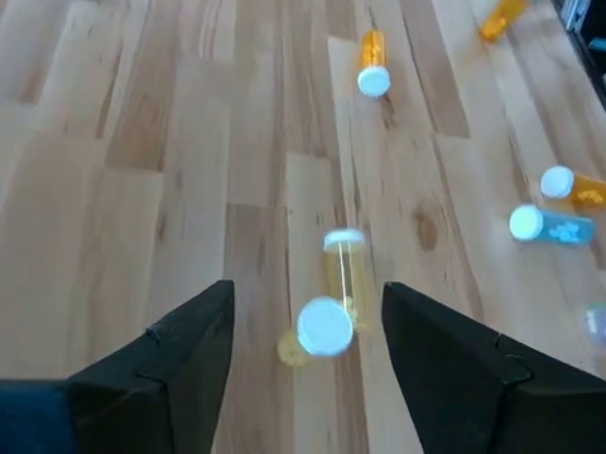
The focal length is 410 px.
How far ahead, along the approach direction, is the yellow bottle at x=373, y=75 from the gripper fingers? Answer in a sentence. The gripper's remaining advance to be level with the yellow bottle at x=373, y=75 is 27.4cm.
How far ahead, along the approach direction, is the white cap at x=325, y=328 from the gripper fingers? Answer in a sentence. The gripper's remaining advance to be level with the white cap at x=325, y=328 is 6.9cm.
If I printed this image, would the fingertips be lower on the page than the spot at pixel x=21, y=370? No.
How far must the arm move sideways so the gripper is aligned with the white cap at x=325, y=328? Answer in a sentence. The lateral offset of the white cap at x=325, y=328 from the gripper fingertips is 1.1cm to the right.
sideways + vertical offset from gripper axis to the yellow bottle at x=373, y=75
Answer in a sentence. Depth aside, aligning with the yellow bottle at x=373, y=75 needs a move of 6.8cm to the right and 6.1cm up.
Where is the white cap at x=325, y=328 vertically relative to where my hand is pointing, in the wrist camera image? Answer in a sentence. Measured in the wrist cam image, the white cap at x=325, y=328's vertical distance from the end effector's aim line is 5.4cm down.
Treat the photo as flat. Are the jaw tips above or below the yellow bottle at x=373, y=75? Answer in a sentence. In the photo, the jaw tips are below the yellow bottle at x=373, y=75.
